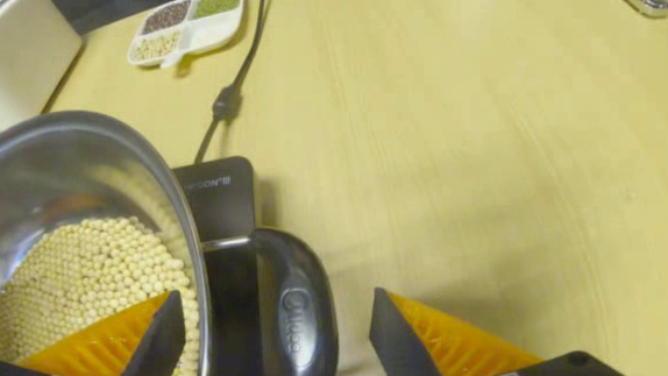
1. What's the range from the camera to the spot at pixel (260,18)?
~0.409 m.
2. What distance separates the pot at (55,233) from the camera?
~0.222 m.
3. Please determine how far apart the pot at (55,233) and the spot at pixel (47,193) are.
~0.035 m.
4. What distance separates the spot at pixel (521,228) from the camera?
~0.243 m.
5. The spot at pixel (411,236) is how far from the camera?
~0.254 m.
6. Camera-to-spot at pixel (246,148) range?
~0.317 m.
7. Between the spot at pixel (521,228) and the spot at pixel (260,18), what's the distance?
~0.387 m.
